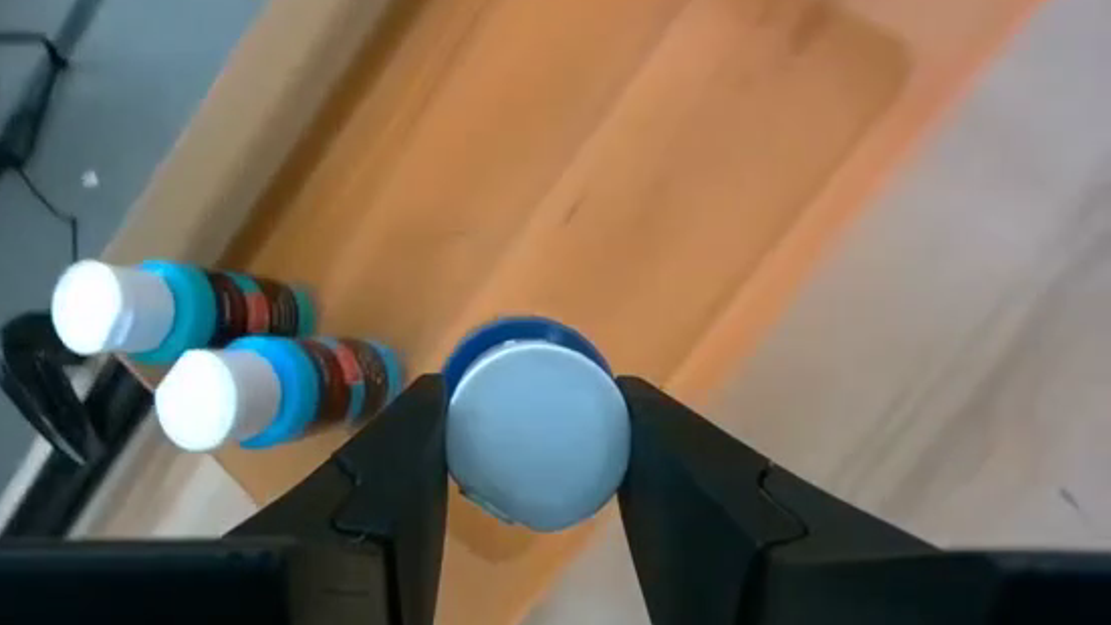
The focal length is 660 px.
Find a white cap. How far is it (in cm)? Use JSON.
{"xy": [113, 301], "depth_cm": 18.2}
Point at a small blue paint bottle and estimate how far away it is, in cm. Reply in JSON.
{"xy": [539, 424], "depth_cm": 9.3}
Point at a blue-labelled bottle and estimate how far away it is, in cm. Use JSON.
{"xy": [154, 309], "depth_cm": 19.2}
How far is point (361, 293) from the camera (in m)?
0.270
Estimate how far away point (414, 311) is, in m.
0.262
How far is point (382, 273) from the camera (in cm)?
26.8
